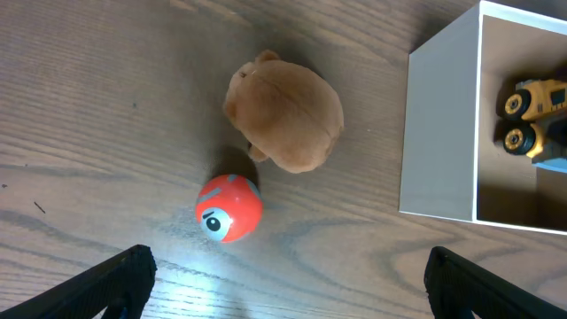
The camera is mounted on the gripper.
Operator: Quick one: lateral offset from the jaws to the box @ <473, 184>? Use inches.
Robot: Right 5.6 inches.
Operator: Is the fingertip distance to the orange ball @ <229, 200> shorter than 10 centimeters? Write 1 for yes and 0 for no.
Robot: 0
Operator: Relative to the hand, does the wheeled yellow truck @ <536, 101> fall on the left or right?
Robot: Right.
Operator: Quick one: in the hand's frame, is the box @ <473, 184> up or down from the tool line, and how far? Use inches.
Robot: Down 1.6 inches.
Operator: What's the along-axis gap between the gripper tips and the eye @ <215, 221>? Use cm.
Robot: ~11.4 centimeters.
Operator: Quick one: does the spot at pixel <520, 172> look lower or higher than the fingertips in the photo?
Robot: Higher.
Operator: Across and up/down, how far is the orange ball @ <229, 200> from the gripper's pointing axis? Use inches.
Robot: Left 1.8 inches; down 2.3 inches.
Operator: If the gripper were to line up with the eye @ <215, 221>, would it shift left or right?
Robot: Left.
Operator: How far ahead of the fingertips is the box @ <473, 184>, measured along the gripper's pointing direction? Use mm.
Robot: ~116 millimeters.
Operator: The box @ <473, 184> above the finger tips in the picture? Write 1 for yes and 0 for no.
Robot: 1.
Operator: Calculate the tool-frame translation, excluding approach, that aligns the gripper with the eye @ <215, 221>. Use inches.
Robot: Left 2.2 inches; down 2.9 inches.
